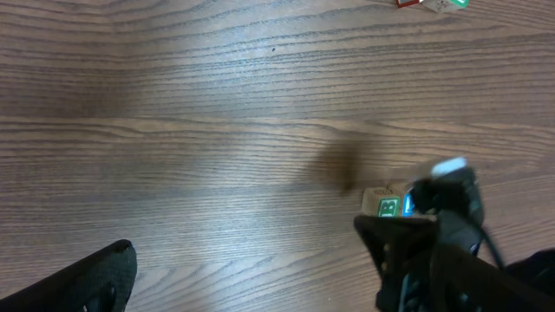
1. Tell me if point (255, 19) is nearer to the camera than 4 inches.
nope
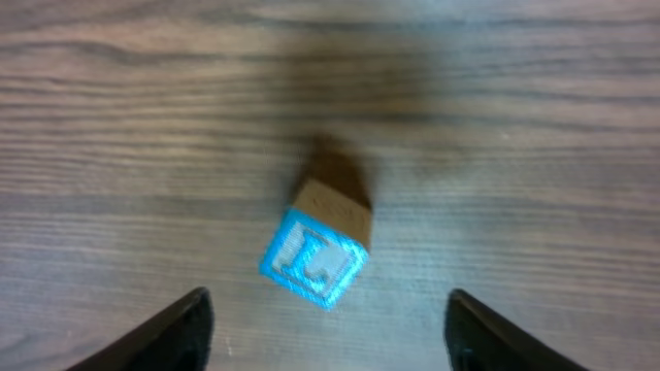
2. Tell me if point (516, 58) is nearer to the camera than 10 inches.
yep
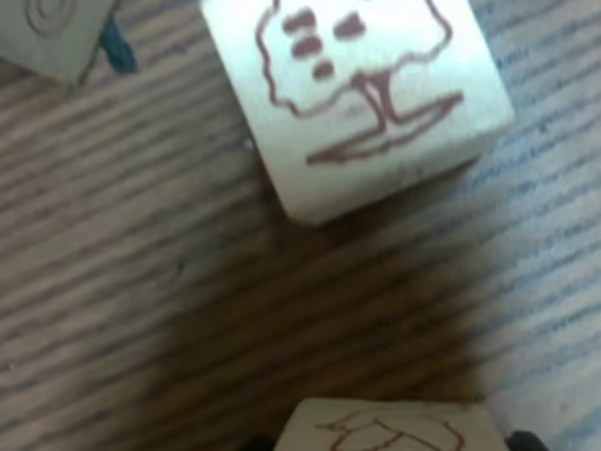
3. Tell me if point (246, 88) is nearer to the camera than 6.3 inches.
yep
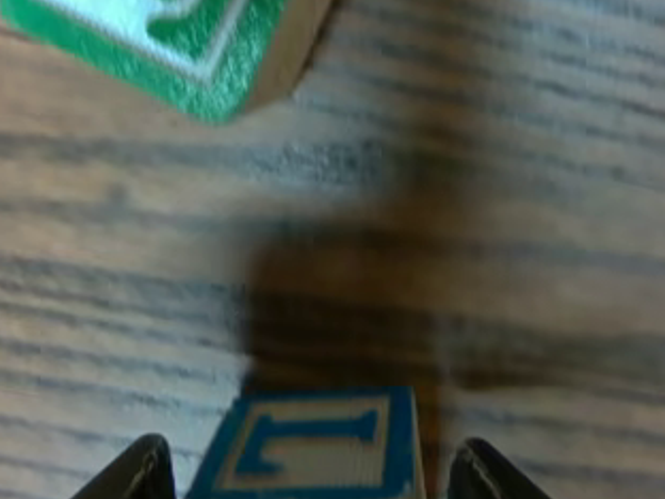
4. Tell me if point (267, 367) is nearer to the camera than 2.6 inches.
nope
